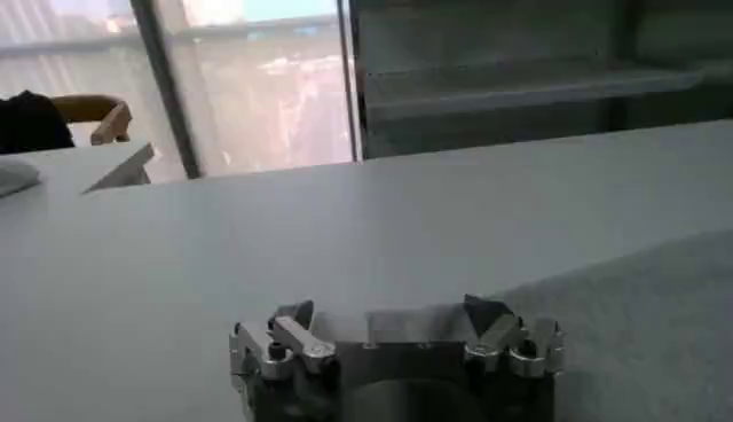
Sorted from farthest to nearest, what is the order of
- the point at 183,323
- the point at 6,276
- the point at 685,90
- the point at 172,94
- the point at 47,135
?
1. the point at 172,94
2. the point at 47,135
3. the point at 685,90
4. the point at 6,276
5. the point at 183,323

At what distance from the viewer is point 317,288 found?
24.8 centimetres

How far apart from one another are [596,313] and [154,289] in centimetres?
28.1

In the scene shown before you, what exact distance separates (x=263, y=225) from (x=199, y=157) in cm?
142.2

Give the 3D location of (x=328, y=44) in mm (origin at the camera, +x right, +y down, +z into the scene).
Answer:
(-145, -629, 1383)

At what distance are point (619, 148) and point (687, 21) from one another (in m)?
1.15

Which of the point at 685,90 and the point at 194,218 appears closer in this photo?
the point at 194,218

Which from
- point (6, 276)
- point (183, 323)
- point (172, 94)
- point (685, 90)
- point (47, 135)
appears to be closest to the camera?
point (183, 323)

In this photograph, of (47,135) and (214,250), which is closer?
(214,250)

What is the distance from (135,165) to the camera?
21.43 inches

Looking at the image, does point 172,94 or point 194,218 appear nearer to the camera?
point 194,218

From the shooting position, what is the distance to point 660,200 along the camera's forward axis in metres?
0.31

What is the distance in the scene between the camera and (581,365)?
18.0cm

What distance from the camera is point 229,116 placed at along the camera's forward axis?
1508 mm

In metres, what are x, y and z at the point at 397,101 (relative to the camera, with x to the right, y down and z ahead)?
(0.078, -0.293, 0.971)

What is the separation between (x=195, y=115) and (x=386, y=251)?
1.48 m

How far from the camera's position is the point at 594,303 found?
0.22 meters

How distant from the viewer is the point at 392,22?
1.19 meters

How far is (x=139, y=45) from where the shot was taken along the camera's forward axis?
1383 millimetres

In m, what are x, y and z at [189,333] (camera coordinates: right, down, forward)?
(-0.105, 0.069, 0.222)

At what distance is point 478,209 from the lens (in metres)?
0.32

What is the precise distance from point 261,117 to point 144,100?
458 mm

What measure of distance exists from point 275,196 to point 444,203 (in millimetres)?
166
